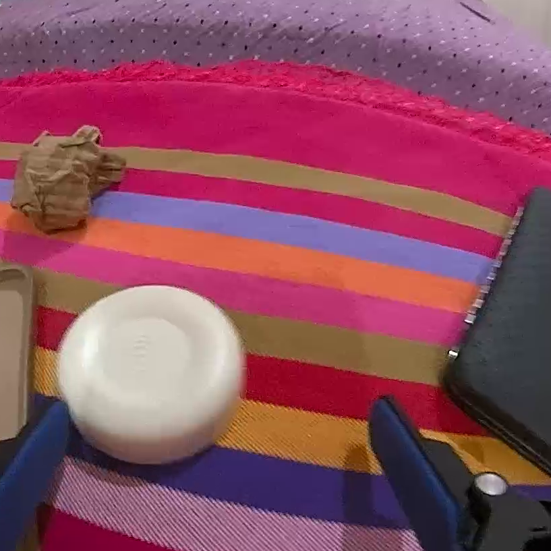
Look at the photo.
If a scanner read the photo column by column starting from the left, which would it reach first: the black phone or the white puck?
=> the white puck
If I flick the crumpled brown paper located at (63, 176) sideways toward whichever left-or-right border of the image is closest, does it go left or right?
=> left
